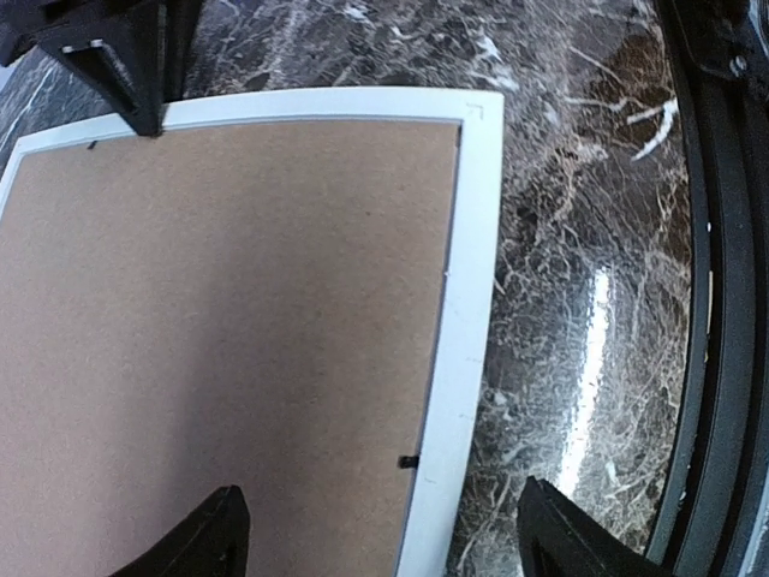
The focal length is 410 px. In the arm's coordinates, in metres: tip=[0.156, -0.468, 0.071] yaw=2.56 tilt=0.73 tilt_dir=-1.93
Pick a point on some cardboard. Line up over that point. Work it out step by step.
Cardboard: pixel (220, 303)
Going straight down, the gripper lands at: (412, 474)
Offset right in the image ≈ -0.085 m
Offset up in the image ≈ 0.072 m
Image right, in the arm's axes = (cos(yaw), sin(yaw)) = (cos(2.56), sin(2.56)) = (-0.836, 0.549)
Image up, in the arm's axes = (-sin(yaw), cos(yaw)) = (-0.549, -0.836)
Move = offset right × image right + offset up × image up = -0.085 × (-0.836, 0.549) + 0.072 × (-0.549, -0.836) = (0.032, -0.107) m
Goal = tip + move = (0.156, -0.468) + (0.032, -0.107) = (0.188, -0.575) m
Distance to move = √(0.032² + (-0.107)²) = 0.112 m
Lined up to begin with (within 0.02 m)? 0.112 ≥ 0.02, so no
